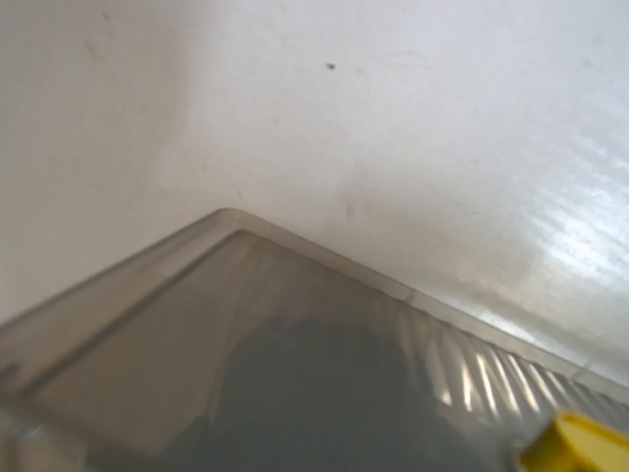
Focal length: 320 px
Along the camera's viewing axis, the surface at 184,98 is 9.2 cm out.
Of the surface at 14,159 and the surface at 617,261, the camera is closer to the surface at 617,261.
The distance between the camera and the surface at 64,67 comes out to 9.6 cm.
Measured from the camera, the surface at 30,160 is 10.9 cm away.
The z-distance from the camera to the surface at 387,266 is 9.5 cm.
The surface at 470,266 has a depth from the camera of 9.1 cm.
